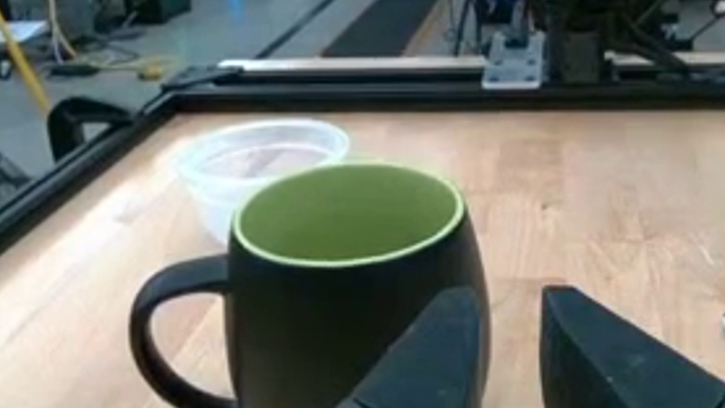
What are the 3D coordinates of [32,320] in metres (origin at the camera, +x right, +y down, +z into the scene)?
(-0.174, 0.061, 0.465)

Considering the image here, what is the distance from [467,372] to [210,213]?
44.0 centimetres

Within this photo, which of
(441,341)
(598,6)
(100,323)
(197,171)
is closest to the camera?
(441,341)

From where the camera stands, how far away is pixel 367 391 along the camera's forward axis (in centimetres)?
7.7

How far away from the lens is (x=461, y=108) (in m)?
0.721

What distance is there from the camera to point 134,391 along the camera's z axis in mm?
399

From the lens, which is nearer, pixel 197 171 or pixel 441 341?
pixel 441 341

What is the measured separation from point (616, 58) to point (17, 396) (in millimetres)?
568

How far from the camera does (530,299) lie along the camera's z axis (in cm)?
44.0

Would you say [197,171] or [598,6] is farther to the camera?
[598,6]

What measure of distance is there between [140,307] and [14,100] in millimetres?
3943

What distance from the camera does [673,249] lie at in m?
0.471

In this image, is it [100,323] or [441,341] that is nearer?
[441,341]

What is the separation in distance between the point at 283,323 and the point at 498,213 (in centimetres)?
27.8

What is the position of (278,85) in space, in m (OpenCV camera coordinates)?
(-0.076, -0.111, 0.790)

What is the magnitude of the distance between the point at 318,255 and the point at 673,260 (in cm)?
22.2

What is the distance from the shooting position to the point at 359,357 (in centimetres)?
28.2

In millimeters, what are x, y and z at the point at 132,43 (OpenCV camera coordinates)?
(-1261, -893, 4742)

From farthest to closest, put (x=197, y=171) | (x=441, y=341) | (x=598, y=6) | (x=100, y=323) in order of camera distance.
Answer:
(x=598, y=6) → (x=197, y=171) → (x=100, y=323) → (x=441, y=341)

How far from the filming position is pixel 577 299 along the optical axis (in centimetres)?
10.1

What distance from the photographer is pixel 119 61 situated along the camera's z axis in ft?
14.442

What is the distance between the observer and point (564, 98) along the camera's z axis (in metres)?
0.701

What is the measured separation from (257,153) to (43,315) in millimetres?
175
